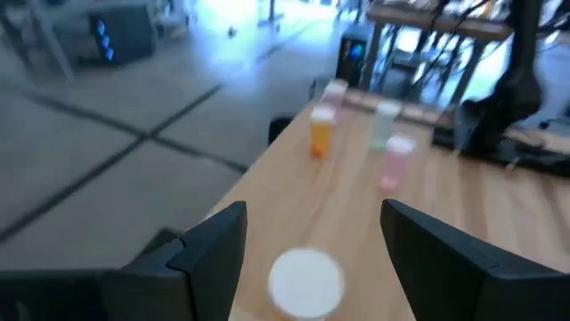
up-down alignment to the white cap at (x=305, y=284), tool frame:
12 cm down
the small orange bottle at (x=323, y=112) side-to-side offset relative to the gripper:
3 cm to the right
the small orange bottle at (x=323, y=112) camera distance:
34 cm
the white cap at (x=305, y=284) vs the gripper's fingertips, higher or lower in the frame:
lower
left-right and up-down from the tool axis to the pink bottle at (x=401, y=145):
11 cm to the right; 3 cm down
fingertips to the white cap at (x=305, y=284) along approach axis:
9 cm
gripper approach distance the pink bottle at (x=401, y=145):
19 cm
